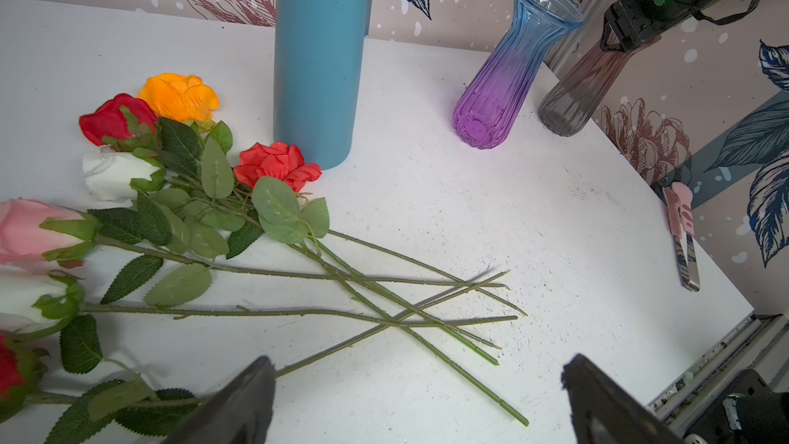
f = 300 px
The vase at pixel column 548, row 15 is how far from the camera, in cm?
Roughly 36.8 cm from the viewpoint.

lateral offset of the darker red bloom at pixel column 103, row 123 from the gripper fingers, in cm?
For the darker red bloom at pixel column 103, row 123: 30.9 cm left.

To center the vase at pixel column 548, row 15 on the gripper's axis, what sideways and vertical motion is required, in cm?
16.6 cm right and 11.5 cm up, then it's aligned.

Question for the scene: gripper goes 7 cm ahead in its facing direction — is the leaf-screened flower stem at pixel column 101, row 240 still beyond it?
Yes.

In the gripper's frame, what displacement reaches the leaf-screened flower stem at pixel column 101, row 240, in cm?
Using the gripper's own axes, the move from the fingertips to the leaf-screened flower stem at pixel column 101, row 240 is 27.4 cm left, 5.7 cm down and 15.7 cm forward.

